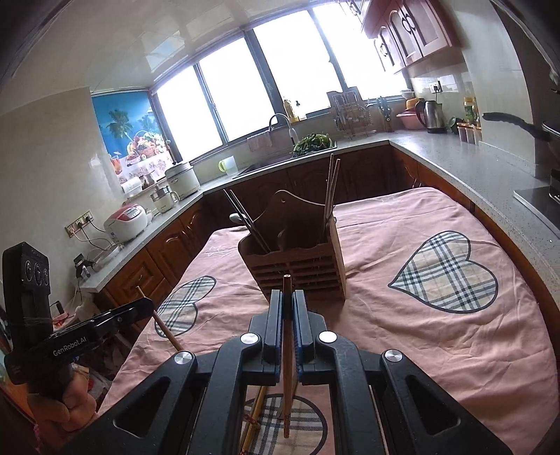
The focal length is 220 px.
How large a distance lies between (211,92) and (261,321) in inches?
98.27

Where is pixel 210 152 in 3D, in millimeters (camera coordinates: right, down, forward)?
(-817, -977, 2153)

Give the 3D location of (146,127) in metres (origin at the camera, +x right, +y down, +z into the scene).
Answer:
(-1.532, -1.242, 1.781)

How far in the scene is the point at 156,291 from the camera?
1.083m

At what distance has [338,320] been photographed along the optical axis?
12.25 inches

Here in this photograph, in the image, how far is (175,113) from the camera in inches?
78.03

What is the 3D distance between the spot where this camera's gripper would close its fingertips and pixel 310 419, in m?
0.189

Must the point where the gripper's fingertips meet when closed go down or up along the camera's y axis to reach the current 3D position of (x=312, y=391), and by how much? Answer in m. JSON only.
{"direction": "down", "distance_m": 0.155}

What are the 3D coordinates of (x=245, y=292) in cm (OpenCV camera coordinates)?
(-8.2, 11.0, 44.3)

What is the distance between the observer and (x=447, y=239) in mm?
342

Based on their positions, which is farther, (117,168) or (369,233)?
(117,168)

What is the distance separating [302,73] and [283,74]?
0.624ft

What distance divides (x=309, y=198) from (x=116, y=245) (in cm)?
137.7

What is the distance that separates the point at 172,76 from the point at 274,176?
6.230 feet

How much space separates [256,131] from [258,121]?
0.351 ft

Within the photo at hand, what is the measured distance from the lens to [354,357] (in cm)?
6.3

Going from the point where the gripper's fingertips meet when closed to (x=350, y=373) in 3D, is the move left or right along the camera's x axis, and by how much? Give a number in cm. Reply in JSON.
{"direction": "right", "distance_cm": 1.9}

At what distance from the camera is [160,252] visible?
1161mm

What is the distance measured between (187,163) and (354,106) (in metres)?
1.468

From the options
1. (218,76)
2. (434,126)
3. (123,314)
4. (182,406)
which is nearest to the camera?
(182,406)

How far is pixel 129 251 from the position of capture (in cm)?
95.8

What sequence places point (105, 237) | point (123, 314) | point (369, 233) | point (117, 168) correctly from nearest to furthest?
point (123, 314) < point (369, 233) < point (105, 237) < point (117, 168)

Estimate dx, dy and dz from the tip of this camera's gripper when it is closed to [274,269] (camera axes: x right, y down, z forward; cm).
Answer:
(-1.6, 1.0, 20.9)

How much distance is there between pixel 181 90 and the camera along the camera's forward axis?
5.939 ft

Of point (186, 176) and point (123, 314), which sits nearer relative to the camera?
point (123, 314)

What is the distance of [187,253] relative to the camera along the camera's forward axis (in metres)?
1.384

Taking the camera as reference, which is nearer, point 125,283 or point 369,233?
point 369,233
